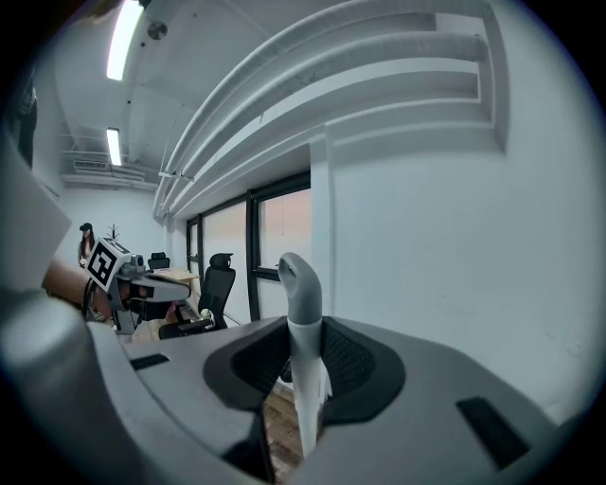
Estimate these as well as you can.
Taking point (x=328, y=223) as the reference, how far behind it is point (x=237, y=322) in depth?
1.143 meters

What is the distance between the camera and point (x=400, y=208)?
0.574 meters

Please give distance of the broom at (x=304, y=379) from point (x=237, y=322).
2.273 meters

How far back from the lens is point (x=341, y=262)?
0.736 meters

From point (x=328, y=223), how far is point (x=341, y=262)?
0.219 meters

Estimate depth: the broom at (x=304, y=379).
0.099 meters

From where the camera stands, is point (x=180, y=165) or point (x=187, y=194) closer?
Point (x=180, y=165)

